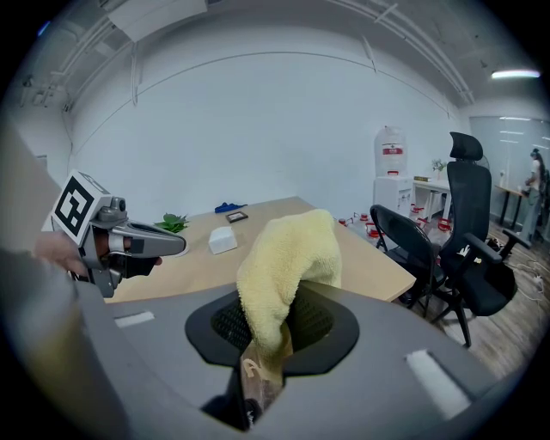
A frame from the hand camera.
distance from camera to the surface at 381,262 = 0.255m
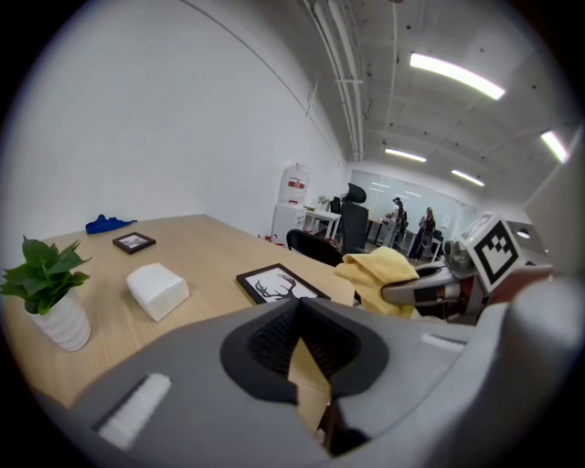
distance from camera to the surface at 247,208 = 1.241m
